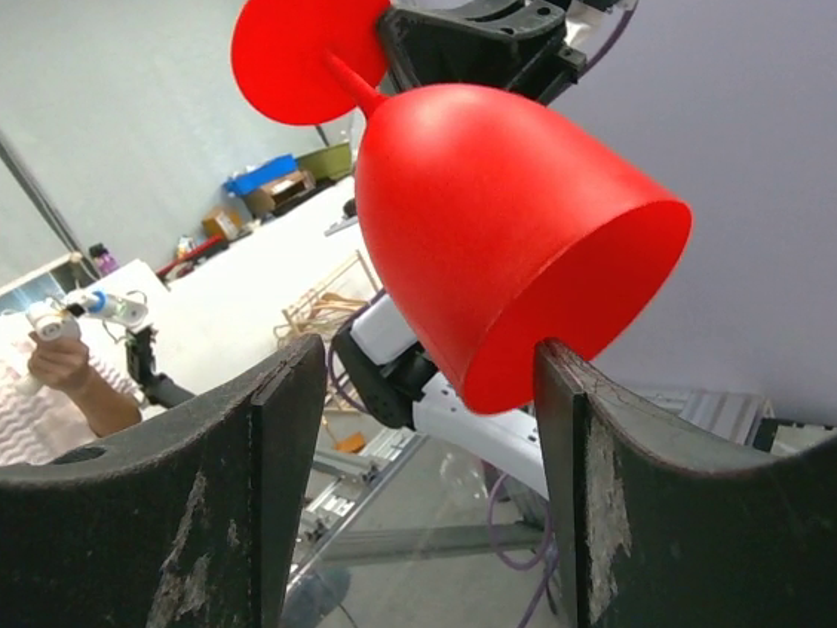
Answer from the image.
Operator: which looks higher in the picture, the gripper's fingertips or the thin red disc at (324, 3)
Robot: The thin red disc at (324, 3)
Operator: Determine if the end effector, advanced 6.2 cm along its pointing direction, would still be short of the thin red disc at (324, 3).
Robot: Yes
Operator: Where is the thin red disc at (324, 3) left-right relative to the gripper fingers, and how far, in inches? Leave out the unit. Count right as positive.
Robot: -1.8
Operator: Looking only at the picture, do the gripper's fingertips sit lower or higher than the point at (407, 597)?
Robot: Higher
